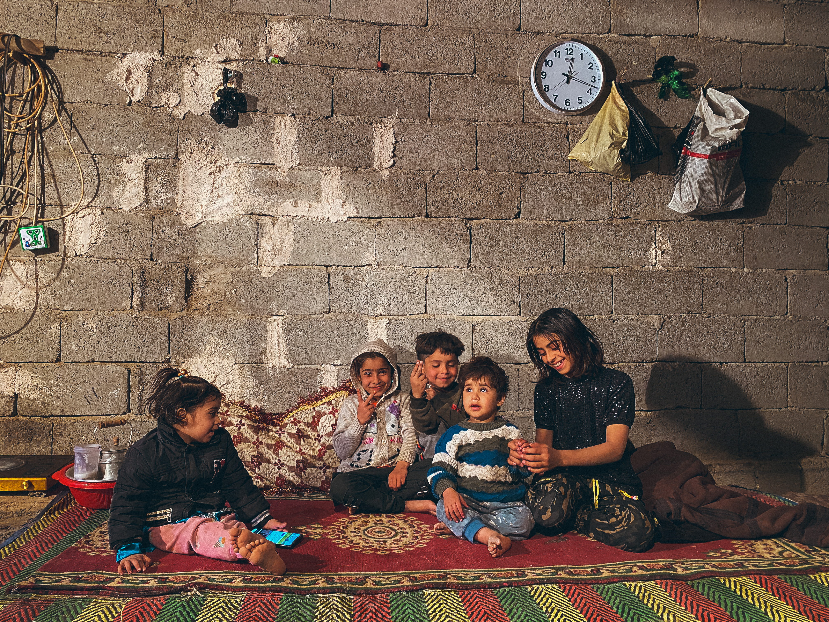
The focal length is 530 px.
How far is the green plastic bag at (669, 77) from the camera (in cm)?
363.3
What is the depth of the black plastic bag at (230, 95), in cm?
340.4
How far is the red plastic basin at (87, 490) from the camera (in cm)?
274.4
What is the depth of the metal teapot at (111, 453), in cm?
278.7
